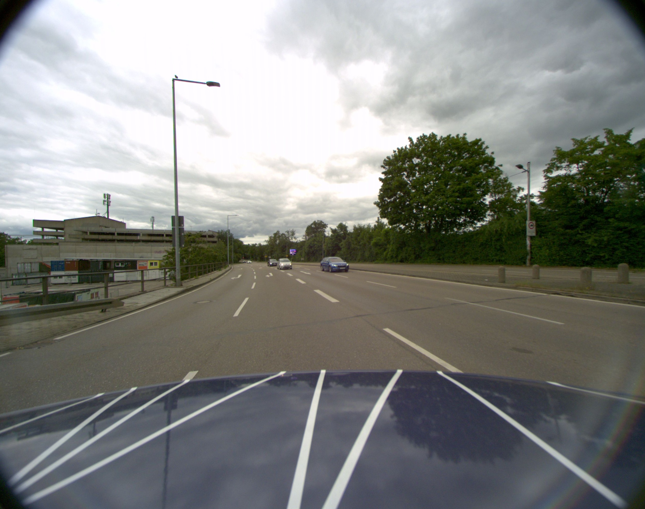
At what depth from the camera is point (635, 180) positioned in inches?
533

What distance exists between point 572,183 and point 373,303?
1947 centimetres

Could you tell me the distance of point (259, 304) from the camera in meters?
8.22

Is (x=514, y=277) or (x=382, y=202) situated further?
(x=382, y=202)

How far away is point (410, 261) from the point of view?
31.6m

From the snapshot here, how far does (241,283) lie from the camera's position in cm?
1573

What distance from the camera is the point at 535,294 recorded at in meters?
8.01

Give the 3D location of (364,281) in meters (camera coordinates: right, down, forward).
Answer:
(2.55, 1.51, 13.98)

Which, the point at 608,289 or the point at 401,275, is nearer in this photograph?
the point at 608,289

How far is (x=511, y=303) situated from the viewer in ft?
23.0

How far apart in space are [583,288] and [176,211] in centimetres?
1725

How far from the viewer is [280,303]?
8.28 metres

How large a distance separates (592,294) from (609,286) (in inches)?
97.3

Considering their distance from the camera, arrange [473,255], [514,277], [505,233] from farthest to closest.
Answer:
[473,255] → [505,233] → [514,277]

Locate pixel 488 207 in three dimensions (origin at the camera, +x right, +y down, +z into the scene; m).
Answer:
(16.23, -4.88, 22.35)

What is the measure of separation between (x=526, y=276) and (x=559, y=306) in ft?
28.4

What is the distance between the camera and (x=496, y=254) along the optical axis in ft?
68.4

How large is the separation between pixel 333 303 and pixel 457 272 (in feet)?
45.0

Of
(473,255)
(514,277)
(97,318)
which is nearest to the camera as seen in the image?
(97,318)

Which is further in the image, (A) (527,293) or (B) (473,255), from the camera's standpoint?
(B) (473,255)

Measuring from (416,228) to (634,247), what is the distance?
54.8ft

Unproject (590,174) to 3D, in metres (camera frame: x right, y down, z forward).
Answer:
(17.61, -5.46, 14.95)

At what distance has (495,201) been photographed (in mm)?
21957
